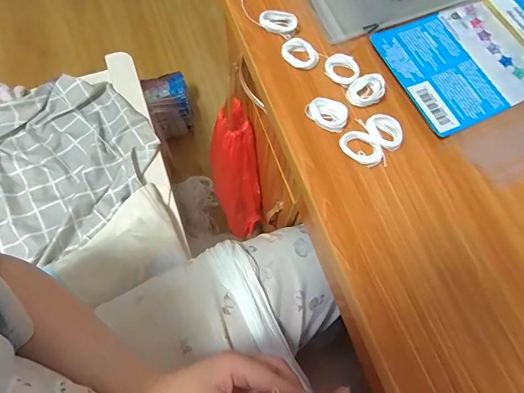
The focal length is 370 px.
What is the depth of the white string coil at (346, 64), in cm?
33.3
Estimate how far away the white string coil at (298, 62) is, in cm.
34.0
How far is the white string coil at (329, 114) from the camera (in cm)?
31.6
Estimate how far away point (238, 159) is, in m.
0.659
